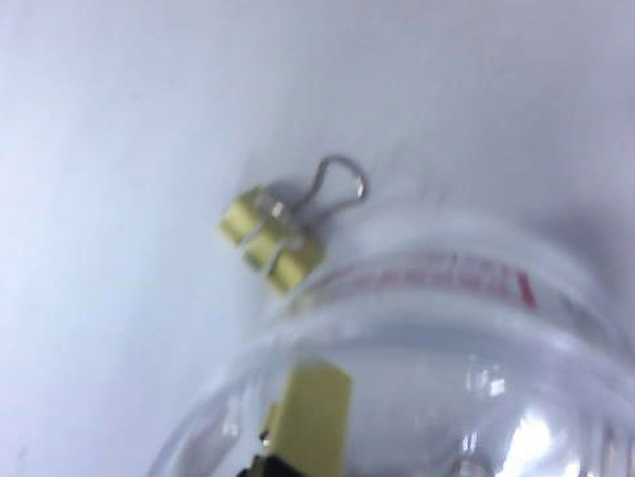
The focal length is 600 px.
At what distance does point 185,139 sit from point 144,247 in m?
0.033

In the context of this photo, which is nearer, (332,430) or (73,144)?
(332,430)

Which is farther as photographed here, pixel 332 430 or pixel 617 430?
pixel 617 430

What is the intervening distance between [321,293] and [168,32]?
3.03 inches

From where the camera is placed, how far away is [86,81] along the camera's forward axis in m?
0.161

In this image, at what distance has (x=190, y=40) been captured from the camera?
0.499 ft

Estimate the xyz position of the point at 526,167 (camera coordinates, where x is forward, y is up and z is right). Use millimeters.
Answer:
(138, 16, 48)

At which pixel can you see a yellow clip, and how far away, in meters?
(310, 438), 0.092 meters

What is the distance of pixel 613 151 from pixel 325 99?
66 millimetres

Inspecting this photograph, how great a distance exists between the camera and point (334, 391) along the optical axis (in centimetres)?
10.1

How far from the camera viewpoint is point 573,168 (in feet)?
0.445

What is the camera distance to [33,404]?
7.40 inches

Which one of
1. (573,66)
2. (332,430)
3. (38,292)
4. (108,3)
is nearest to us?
(332,430)

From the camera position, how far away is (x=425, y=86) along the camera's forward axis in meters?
0.140

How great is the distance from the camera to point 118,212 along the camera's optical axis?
16.7 centimetres

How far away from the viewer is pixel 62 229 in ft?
0.566

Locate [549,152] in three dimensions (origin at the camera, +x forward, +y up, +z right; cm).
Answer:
(13.6, 1.9, 5.3)
